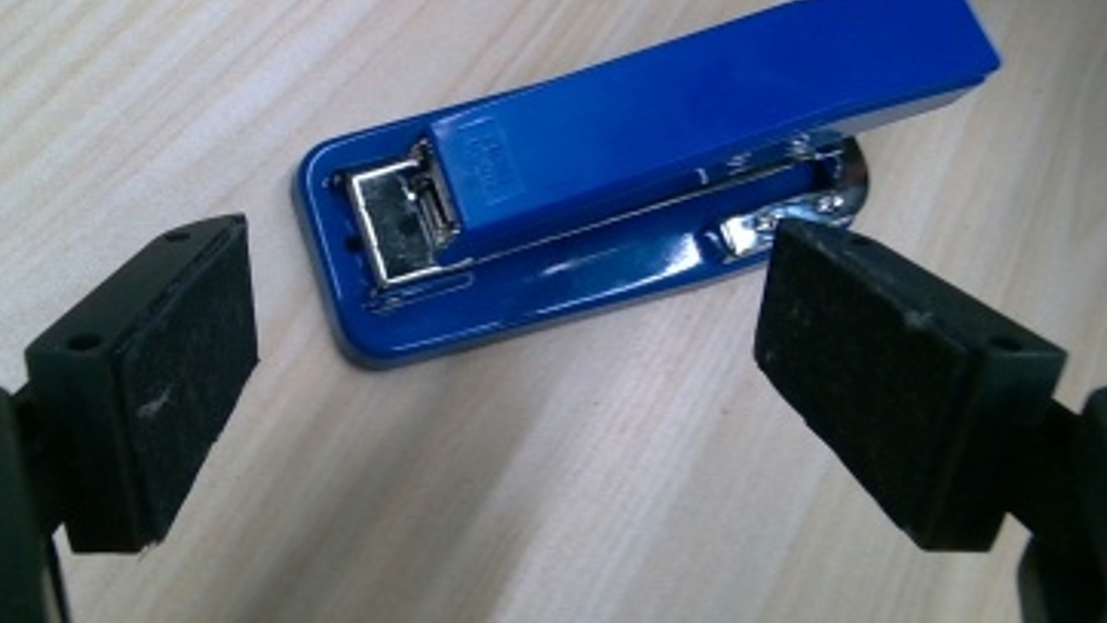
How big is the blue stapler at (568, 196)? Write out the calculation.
Actual size ≈ 13.7 cm
Edge pixels: (316, 272), (994, 69)
Size in pixels = sqrt((994 - 316)^2 + (272 - 69)^2) = 708 px
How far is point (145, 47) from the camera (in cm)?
15.0
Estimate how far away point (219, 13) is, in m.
0.16
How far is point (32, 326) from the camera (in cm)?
12.9
